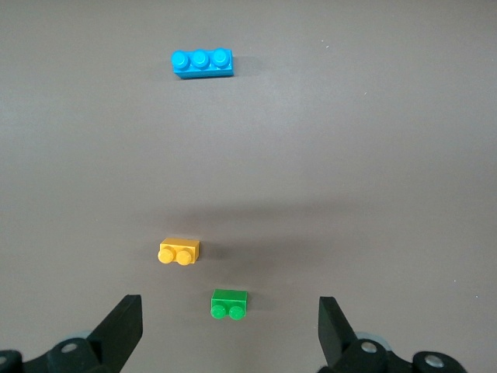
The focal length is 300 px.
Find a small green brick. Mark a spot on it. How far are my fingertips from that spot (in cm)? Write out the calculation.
Where the fingertips would meet: at (232, 303), depth ≈ 16.4 cm
Small green brick: at (227, 302), depth ≈ 53.3 cm
Ahead = object depth − fingertip depth = 53.3 − 16.4 = 36.9 cm
Right of the fingertips ≈ -3.2 cm
Down from the fingertips ≈ 13.8 cm
Straight-line distance = √(ahead² + right² + down²) = √(36.9² + (-3.2)² + 13.8²) = 39.5 cm
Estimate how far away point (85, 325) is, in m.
0.591
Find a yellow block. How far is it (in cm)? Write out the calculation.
Position in the image: (180, 250)
Opposite edges: (160, 249), (198, 253)
Span in pixels = √((198 − 160)² + (253 − 249)²) = 38 px
Actual span ≈ 6.5 cm
Distance from the camera = focal length × actual span / span in pixels = 300 × 6.5 / 38 = 51.3 cm
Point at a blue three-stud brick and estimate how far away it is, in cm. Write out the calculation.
Position in the image: (199, 64)
Opposite edges: (173, 65), (232, 61)
Span in pixels = √((232 − 173)² + (65 − 61)²) = 59 px
Actual span ≈ 9.2 cm
Distance from the camera = focal length × actual span / span in pixels = 300 × 9.2 / 59 = 46.8 cm
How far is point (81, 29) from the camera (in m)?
0.505
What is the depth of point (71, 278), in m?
0.576
